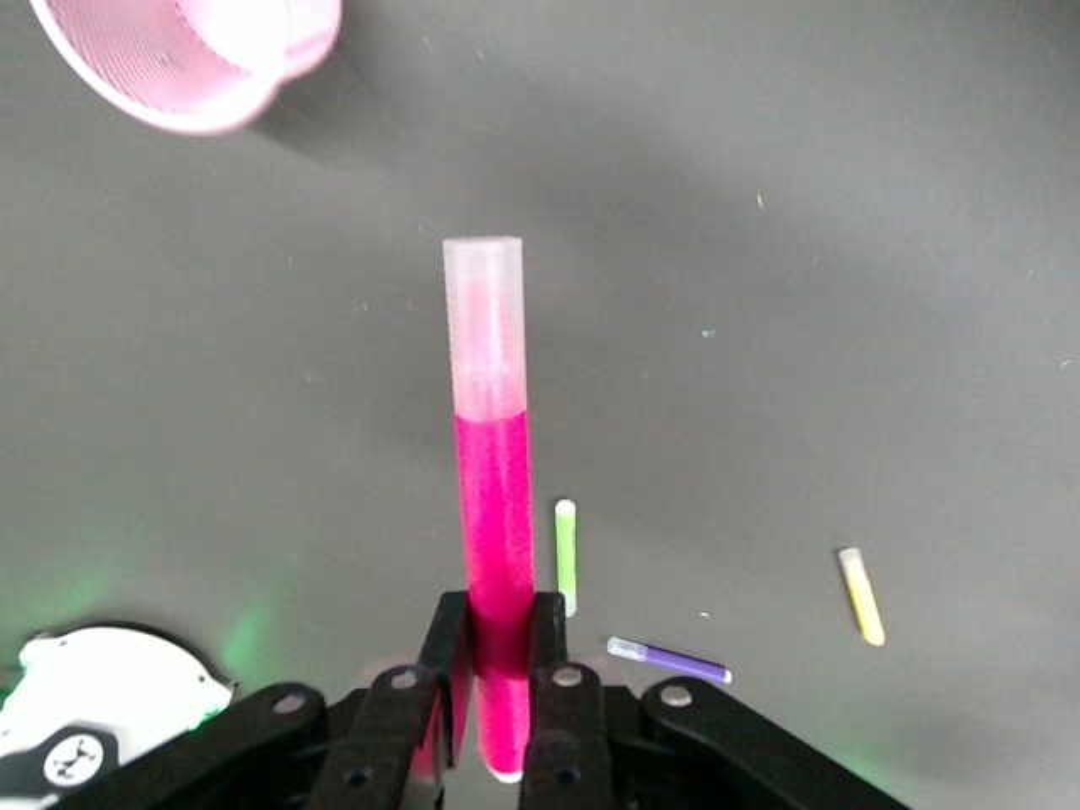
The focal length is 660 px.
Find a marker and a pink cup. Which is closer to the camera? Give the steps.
Marker: at (493, 490), depth ≈ 13.3 cm
Pink cup: at (178, 59), depth ≈ 29.7 cm
Compare the depths: 13.3 < 29.7
Closer: marker
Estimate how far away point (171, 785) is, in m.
0.090
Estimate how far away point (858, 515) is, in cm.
51.6
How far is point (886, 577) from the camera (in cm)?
56.1
